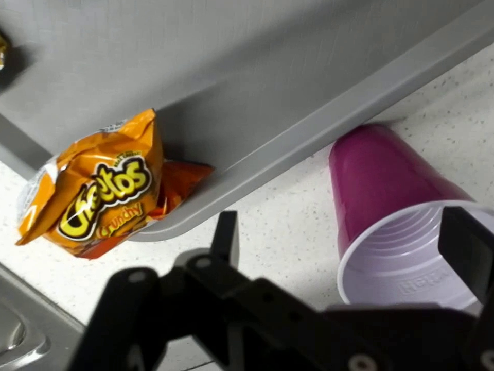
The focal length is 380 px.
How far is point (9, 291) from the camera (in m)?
0.336
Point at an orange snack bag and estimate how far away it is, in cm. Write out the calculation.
Location: (110, 190)
Opposite edges: (15, 244), (163, 152)
Apparent size = sqrt((163 - 15)^2 + (244 - 152)^2) = 174 px
Real size: about 9.9 cm
Distance = focal length * real size / apparent size = 380 * 9.9 / 174 = 21.6 cm
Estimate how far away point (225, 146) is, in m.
0.270
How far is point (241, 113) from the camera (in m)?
0.257
